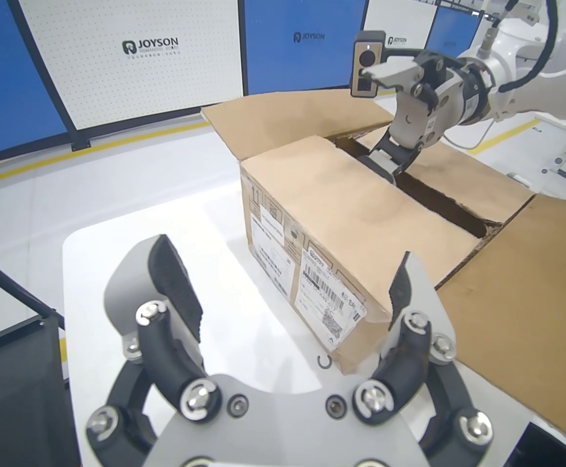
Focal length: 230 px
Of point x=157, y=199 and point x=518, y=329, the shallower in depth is point x=518, y=329.
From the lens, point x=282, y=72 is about 2.378 metres away.
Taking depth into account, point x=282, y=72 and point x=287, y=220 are 2.684 metres apart.
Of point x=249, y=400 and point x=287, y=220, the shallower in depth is point x=249, y=400.
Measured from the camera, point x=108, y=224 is 0.413 metres away.
